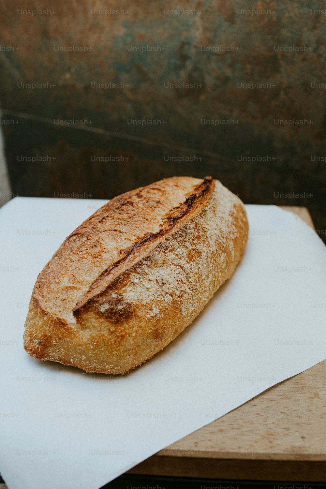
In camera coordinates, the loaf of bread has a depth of 50 cm.
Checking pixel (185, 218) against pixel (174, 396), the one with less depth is pixel (174, 396).
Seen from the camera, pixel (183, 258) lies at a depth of 53 cm.
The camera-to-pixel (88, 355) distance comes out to 47 cm.
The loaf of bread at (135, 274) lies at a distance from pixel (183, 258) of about 6 cm.
